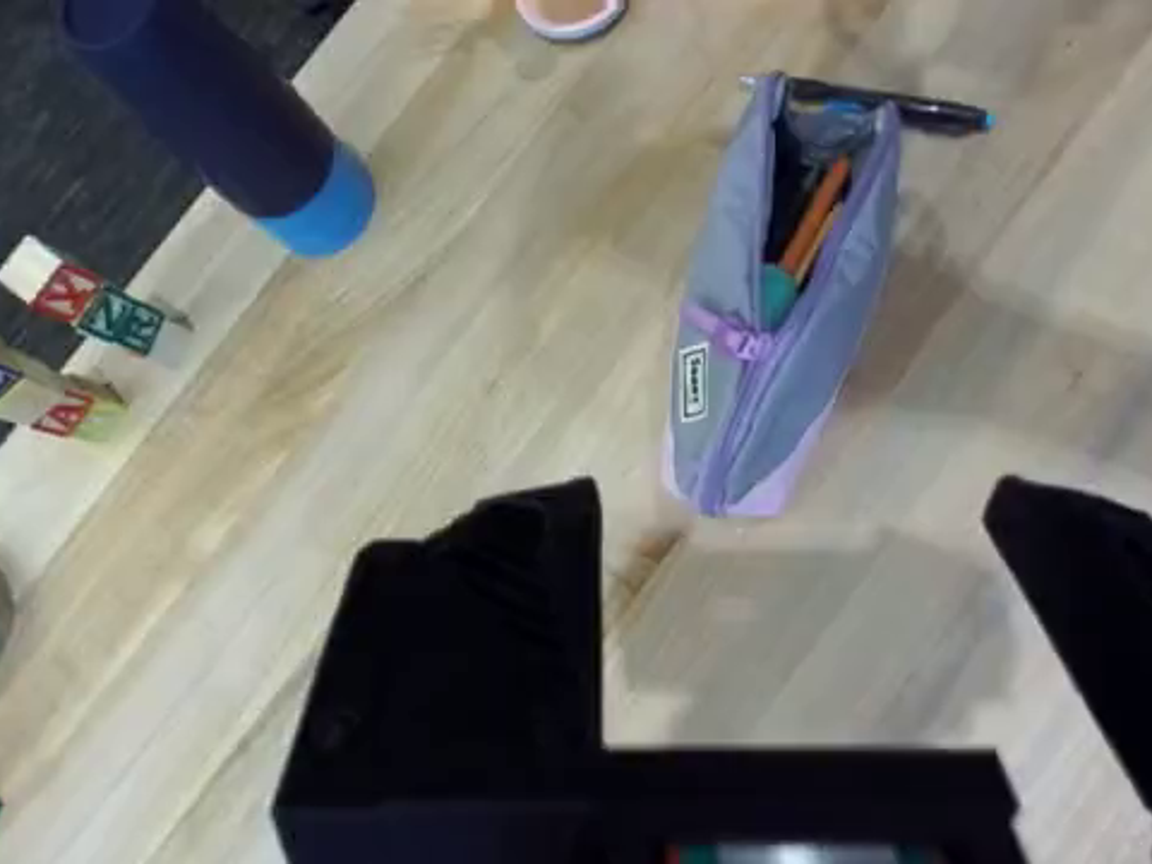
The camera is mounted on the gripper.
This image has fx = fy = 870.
<question>How about the bag, does it exceed 14 cm across? (yes/no)</question>
<answer>no</answer>
<question>Depth of the small white label from the viewer in cm? Number only.</question>
<answer>45</answer>
<question>distance the blue cylinder at 183,70 and the small white label at 690,356
(in cm) Number only.</question>
<answer>28</answer>
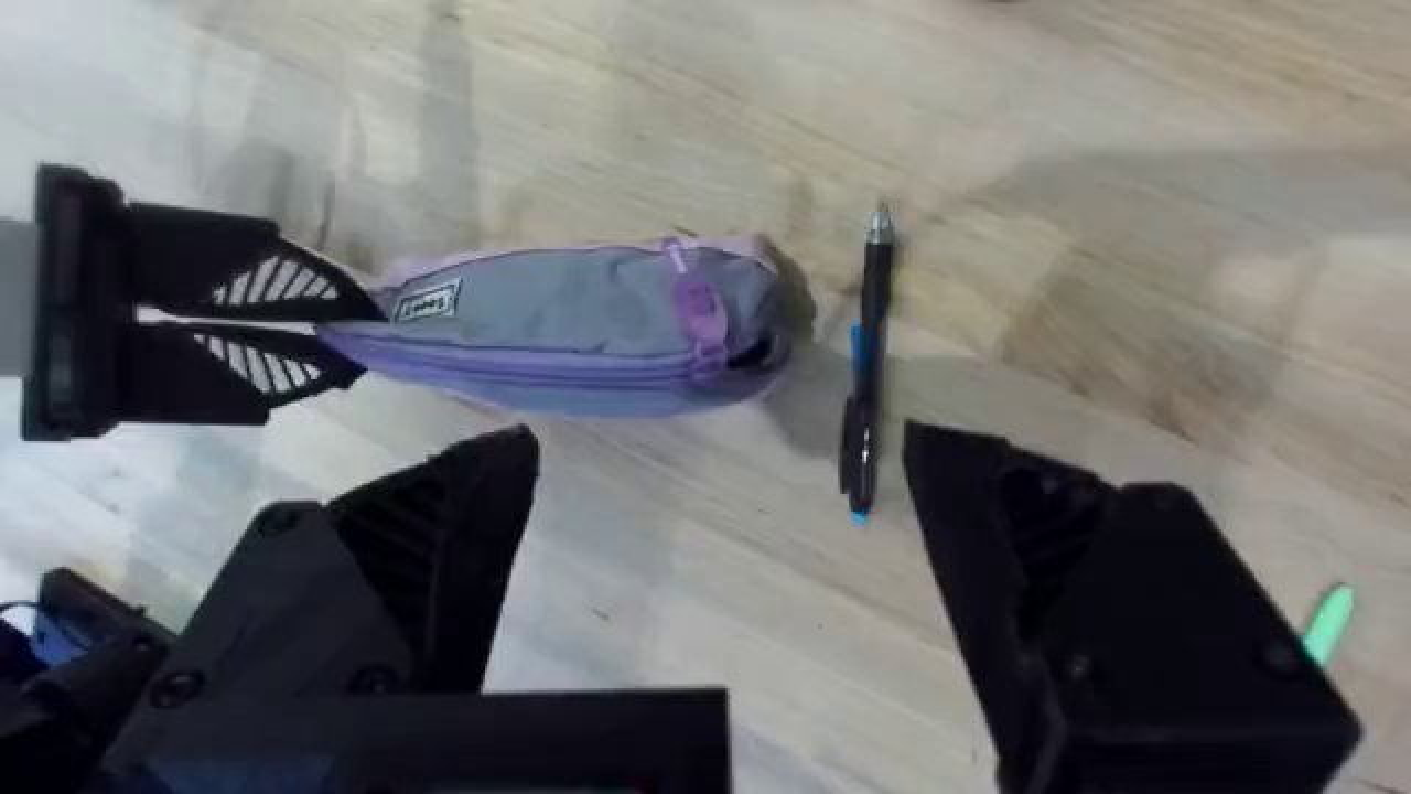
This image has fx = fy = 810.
<question>Depth of the small label at 424,305 from the viewer in cm? Number only.</question>
<answer>38</answer>
<question>distance the bag at 605,329 and the small label at 424,305
(in cm) Number only.</question>
<answer>11</answer>
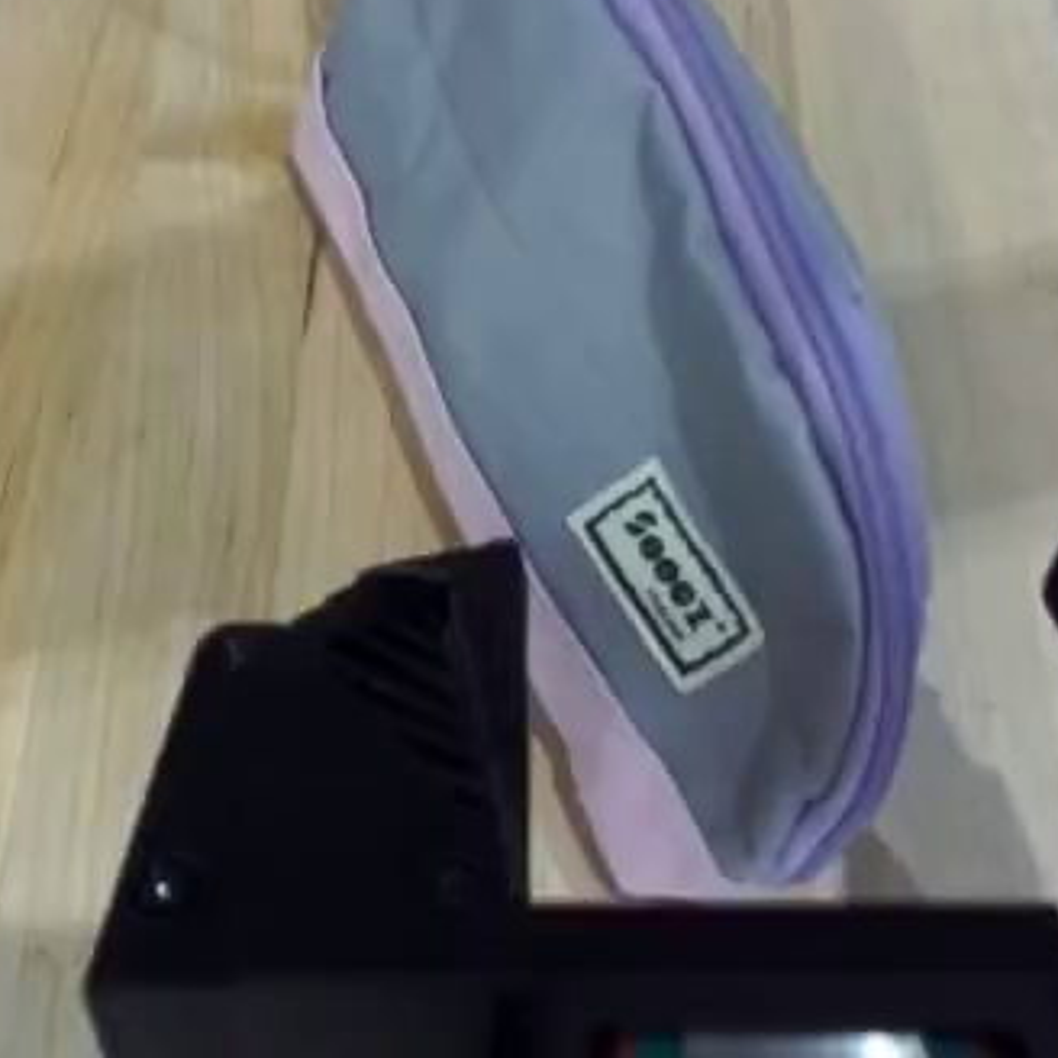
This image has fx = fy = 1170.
<question>Depth of the bag from the viewer in cm? Number only.</question>
<answer>21</answer>
<question>distance the small label at 666,572 and the bag at 585,230
(in cm) Number only.</question>
<answer>6</answer>
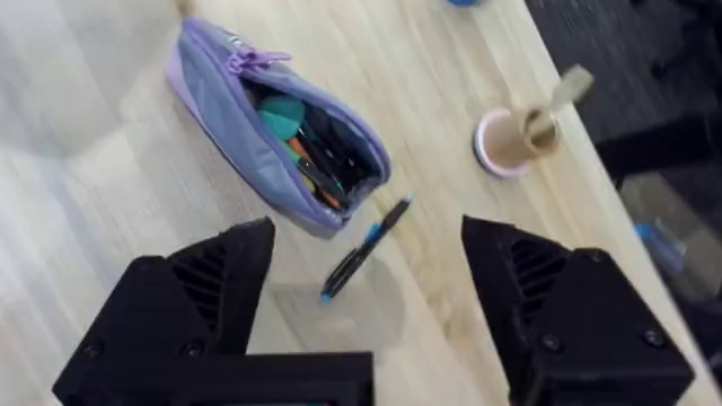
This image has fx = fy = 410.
<question>Depth of the bag from the viewer in cm? Number only.</question>
<answer>31</answer>
<question>distance the black pen at 344,271 and the bag at 227,77
(in cm) Number only.</question>
<answer>21</answer>
